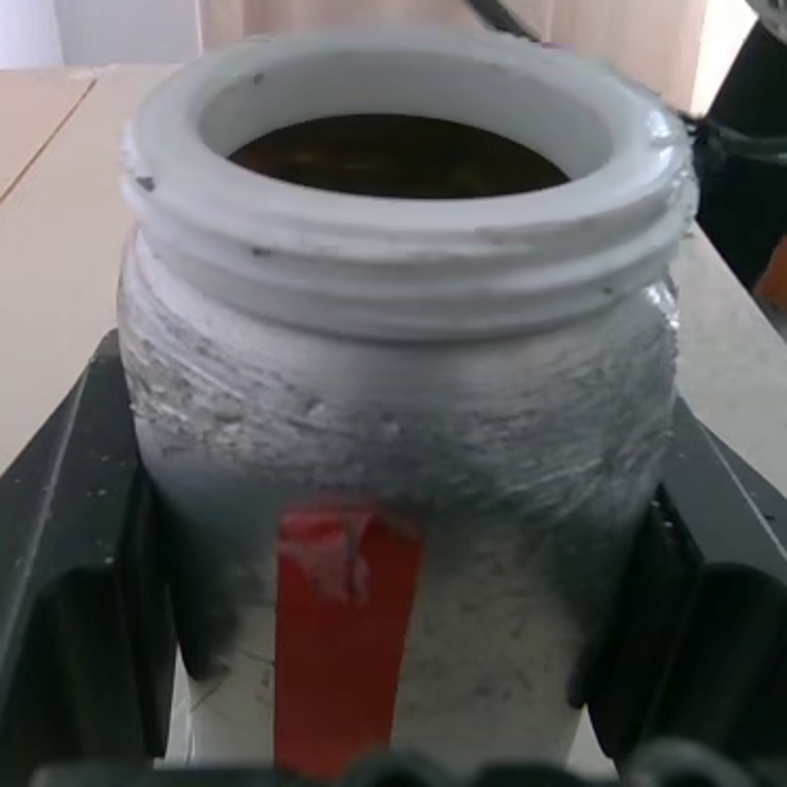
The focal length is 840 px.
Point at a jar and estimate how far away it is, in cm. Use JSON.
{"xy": [405, 379], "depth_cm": 5.4}
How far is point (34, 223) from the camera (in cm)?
47.8
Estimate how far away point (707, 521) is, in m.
0.062
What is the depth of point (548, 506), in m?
0.058
